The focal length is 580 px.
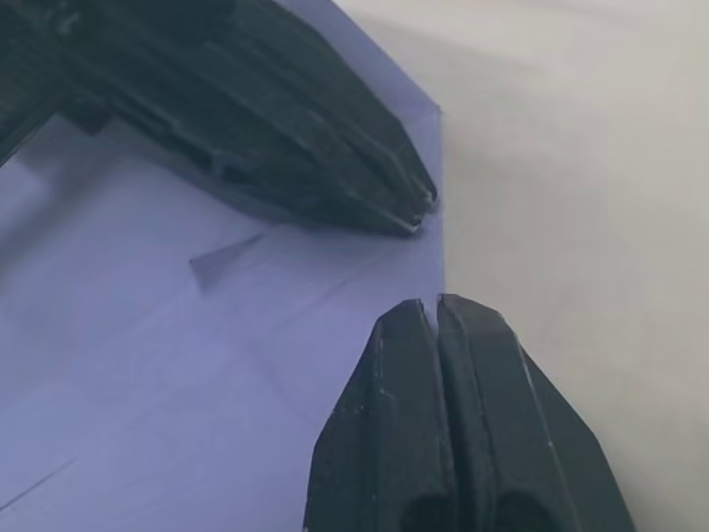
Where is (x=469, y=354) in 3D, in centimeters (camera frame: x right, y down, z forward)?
(1.5, 1.1, 7.3)

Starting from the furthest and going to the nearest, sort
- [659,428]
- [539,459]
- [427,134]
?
[427,134] > [659,428] > [539,459]

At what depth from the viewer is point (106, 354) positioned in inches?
4.18

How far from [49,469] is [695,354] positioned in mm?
108

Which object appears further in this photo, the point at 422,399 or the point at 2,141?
the point at 2,141

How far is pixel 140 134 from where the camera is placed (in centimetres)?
10.5

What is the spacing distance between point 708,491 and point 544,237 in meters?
0.049

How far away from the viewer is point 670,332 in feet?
0.307

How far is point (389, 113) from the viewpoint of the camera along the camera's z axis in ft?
0.335

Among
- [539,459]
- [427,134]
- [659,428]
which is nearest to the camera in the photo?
[539,459]

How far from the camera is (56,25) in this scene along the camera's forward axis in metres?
0.099

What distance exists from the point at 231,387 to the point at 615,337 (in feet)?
0.214

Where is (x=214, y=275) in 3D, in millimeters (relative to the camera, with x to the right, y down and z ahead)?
(-27, 2, 113)

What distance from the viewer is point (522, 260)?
105mm

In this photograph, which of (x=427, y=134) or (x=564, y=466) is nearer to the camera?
(x=564, y=466)

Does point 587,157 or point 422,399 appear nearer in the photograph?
point 422,399

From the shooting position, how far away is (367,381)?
0.072 meters

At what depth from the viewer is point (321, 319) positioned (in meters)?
0.104

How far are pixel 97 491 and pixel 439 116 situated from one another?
9.8cm

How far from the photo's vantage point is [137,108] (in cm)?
10.1

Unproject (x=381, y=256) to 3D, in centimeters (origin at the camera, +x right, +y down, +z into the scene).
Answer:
(0.5, -0.2, 11.2)

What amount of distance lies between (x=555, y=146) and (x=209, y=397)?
0.275ft
